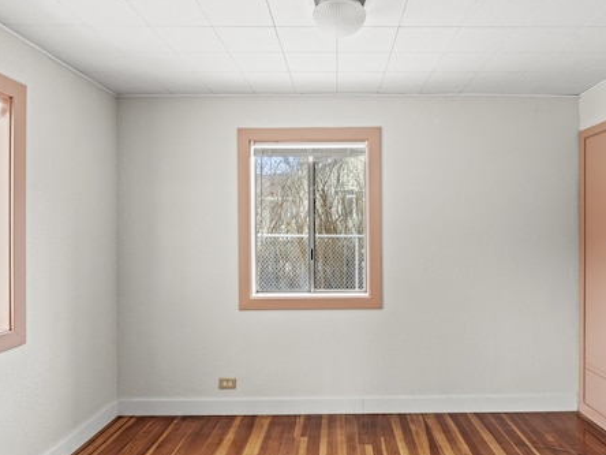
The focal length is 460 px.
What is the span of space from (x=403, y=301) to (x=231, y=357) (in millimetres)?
1421

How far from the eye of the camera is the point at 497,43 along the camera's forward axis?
2596 mm

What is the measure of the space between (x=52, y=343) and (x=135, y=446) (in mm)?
882

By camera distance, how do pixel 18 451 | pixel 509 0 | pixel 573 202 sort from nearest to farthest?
pixel 509 0 → pixel 18 451 → pixel 573 202

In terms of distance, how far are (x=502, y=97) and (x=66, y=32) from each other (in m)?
2.97

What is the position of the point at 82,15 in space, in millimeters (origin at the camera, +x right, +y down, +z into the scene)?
(-1076, -1040, 2436)

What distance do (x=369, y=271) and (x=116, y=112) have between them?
232cm

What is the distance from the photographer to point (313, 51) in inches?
110

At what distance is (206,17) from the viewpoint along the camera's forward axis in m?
2.40

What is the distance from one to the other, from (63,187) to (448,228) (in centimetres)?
270

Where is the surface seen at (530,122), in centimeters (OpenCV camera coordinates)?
(179, -83, 353)

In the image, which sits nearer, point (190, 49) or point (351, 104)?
point (190, 49)

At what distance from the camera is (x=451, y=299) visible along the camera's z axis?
11.7ft

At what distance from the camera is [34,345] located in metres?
2.78

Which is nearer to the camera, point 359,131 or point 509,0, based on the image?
point 509,0

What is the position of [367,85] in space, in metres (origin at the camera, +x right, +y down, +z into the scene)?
(0.49, -1.04, 3.42)

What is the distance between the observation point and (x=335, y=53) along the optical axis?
2828 millimetres

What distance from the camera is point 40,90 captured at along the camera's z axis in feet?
9.50

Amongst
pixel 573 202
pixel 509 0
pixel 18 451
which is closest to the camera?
pixel 509 0

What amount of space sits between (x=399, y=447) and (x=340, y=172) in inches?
81.7

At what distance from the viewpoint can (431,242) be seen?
141 inches

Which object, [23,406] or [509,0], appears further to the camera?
[23,406]

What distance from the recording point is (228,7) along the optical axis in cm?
229
